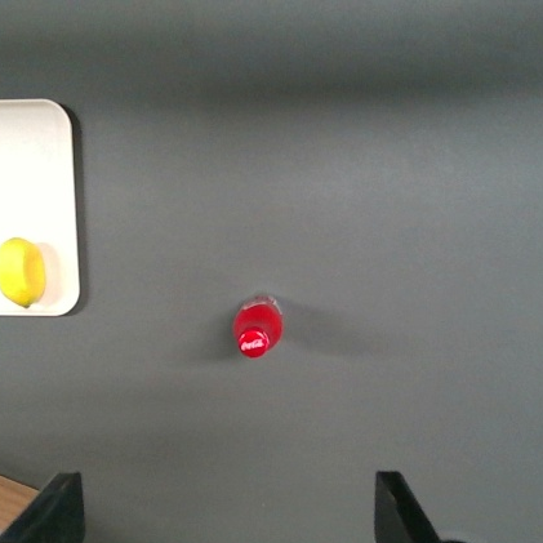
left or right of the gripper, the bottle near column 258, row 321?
right
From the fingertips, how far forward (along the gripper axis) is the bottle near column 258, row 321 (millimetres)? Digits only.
373
